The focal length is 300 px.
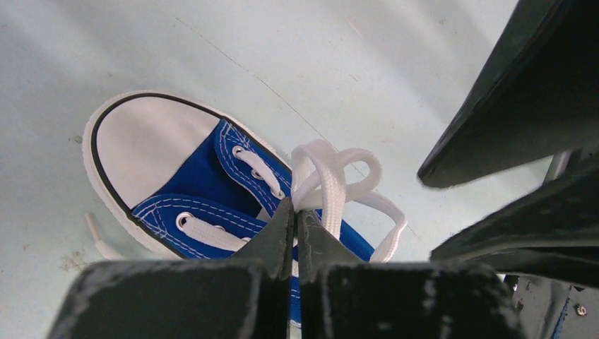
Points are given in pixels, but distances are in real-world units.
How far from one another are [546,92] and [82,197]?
0.218 metres

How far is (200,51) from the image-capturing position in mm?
223

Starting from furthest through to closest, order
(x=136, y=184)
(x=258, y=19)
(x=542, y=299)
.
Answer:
1. (x=542, y=299)
2. (x=258, y=19)
3. (x=136, y=184)

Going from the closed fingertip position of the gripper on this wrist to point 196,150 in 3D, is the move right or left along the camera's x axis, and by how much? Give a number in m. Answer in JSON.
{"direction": "left", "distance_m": 0.055}

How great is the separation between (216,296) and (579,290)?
16.21 inches

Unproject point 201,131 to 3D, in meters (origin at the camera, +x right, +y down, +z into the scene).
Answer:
(-0.056, -0.022, 0.171)

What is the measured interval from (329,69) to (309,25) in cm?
4.4

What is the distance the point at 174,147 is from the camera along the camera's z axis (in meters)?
0.160

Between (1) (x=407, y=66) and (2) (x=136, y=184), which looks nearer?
(2) (x=136, y=184)

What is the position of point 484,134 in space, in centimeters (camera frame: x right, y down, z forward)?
(5.9, -1.2, 9.8)

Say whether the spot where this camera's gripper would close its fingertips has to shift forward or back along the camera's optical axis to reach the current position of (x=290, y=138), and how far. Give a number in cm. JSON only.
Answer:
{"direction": "forward", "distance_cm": 8.4}

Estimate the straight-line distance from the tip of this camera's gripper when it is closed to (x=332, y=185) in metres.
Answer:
0.043

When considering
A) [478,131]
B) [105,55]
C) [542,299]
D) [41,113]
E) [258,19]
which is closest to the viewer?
[478,131]

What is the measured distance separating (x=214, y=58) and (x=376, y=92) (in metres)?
0.144

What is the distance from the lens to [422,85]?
30.3 cm

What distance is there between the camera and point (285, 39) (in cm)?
25.4

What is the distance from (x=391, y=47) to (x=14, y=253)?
32.4 centimetres

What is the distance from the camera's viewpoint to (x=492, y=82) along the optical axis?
8.4 cm

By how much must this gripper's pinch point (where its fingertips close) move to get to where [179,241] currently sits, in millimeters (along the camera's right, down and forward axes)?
(-60, 19, 4)

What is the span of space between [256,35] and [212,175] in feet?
0.453

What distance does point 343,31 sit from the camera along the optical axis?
28.1 cm

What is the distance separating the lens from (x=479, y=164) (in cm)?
11.2

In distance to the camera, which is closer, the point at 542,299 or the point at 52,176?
the point at 52,176

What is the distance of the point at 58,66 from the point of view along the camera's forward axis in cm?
18.6

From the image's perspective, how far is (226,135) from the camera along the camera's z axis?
0.580 feet

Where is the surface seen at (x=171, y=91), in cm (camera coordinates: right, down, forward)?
(-9.0, -5.4, 20.8)

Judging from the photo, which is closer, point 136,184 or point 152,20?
point 136,184
